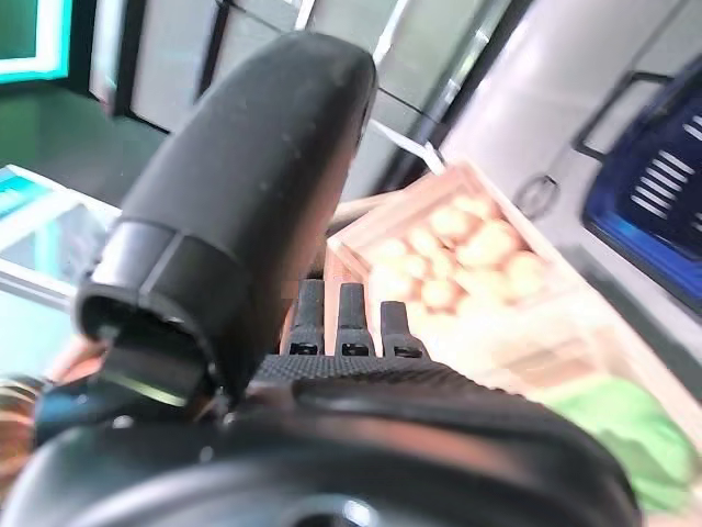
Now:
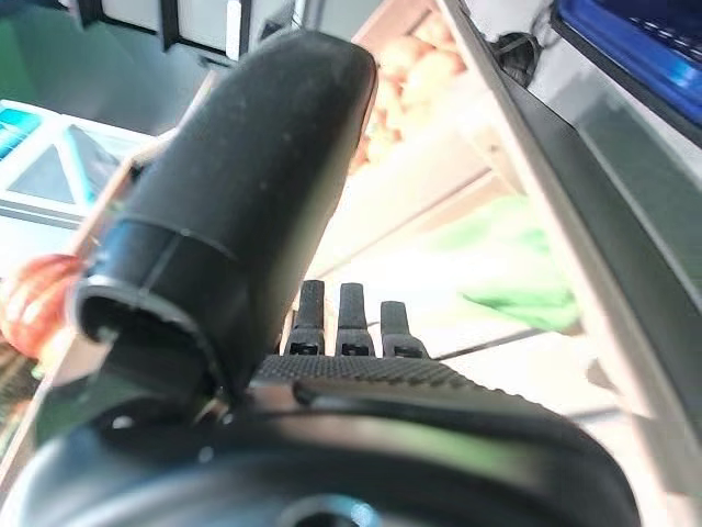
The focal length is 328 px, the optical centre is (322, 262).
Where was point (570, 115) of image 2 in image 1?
hidden
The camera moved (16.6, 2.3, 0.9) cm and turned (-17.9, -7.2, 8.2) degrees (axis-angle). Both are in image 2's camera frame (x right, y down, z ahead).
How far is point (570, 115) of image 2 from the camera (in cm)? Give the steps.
In image 1: hidden, so can't triangulate
Depth by eye ≈ 75.6 cm
